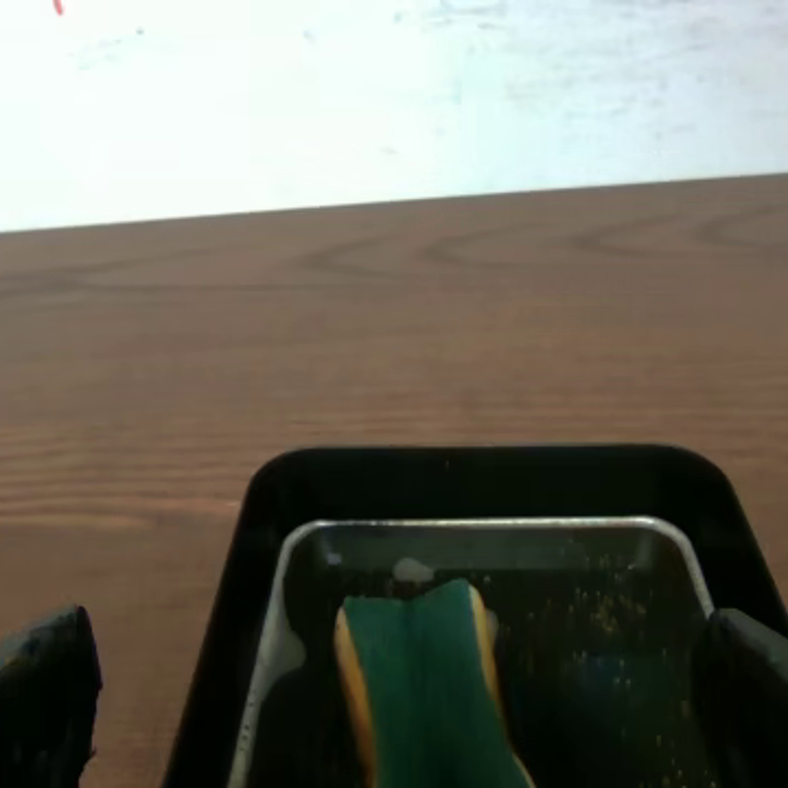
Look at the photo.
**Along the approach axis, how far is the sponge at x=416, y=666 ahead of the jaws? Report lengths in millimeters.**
~97mm

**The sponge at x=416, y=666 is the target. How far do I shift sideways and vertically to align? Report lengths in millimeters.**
Right: 8mm, then down: 107mm

